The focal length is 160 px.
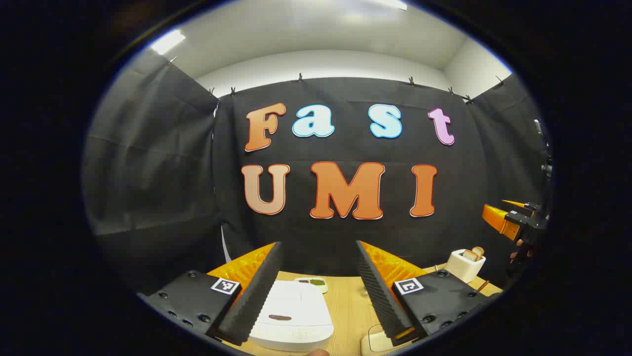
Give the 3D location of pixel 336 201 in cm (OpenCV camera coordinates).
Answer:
(10.6, 11.7, 74.9)

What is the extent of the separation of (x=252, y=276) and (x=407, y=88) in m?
1.137

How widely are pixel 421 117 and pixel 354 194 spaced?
617 mm

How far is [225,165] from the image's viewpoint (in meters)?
0.948

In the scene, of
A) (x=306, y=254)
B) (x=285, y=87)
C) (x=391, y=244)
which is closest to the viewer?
(x=391, y=244)

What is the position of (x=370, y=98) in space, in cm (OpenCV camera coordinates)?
(31.8, -52.8, 75.2)

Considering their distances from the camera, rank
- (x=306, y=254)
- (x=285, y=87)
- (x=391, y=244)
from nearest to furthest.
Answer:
(x=391, y=244), (x=306, y=254), (x=285, y=87)

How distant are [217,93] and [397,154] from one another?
4.864ft

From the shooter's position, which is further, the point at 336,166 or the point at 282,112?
the point at 282,112

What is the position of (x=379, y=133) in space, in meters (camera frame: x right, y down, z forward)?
(0.329, -0.269, 0.720)

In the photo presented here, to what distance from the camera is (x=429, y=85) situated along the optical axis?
829 mm

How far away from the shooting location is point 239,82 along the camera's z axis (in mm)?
989

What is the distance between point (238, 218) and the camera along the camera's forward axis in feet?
3.144

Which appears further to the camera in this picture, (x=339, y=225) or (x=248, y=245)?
(x=248, y=245)

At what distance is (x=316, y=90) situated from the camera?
834 millimetres

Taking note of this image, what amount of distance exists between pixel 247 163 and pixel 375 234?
0.852 metres

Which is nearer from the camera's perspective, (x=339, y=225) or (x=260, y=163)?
(x=339, y=225)

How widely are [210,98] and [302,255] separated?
55.97 inches

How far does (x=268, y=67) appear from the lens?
98.7 centimetres

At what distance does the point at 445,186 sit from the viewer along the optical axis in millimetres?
604

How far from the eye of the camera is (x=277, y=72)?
3.208 ft

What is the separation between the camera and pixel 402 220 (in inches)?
26.17

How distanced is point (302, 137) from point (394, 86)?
0.691 metres
